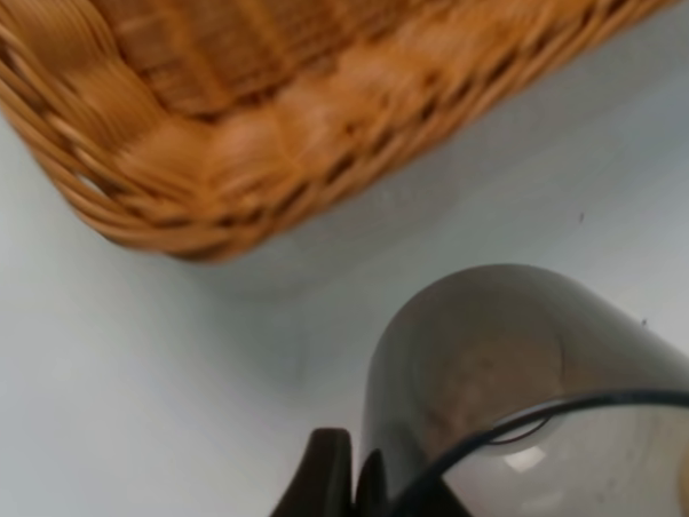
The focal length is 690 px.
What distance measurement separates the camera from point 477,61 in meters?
0.183

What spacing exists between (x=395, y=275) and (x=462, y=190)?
0.040 meters

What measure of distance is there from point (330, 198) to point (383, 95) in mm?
36

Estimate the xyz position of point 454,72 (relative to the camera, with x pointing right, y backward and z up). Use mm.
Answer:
(29, -183, 49)

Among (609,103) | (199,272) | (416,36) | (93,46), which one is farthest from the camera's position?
(609,103)

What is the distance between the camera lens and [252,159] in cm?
18.8

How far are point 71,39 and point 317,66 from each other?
77 millimetres

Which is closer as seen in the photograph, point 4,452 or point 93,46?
point 93,46

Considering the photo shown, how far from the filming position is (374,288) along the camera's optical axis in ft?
0.830

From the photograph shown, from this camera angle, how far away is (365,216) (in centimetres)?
25.0

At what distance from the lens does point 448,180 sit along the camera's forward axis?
0.254 meters

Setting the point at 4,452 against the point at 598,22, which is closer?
the point at 598,22

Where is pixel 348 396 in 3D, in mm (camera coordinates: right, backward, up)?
(1, -254, -51)

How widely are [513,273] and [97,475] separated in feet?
0.608

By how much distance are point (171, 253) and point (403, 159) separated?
0.212 ft

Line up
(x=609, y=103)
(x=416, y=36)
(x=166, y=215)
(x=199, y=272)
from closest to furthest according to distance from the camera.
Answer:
(x=166, y=215), (x=416, y=36), (x=199, y=272), (x=609, y=103)

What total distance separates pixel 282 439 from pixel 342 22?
0.147 m

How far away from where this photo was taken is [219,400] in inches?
9.70

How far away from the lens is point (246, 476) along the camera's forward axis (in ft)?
0.819

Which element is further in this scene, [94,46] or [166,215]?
[94,46]

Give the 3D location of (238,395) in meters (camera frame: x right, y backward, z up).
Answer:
(-0.038, -0.247, -0.049)

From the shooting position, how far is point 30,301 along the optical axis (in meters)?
0.234

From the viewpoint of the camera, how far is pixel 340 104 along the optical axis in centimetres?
20.0
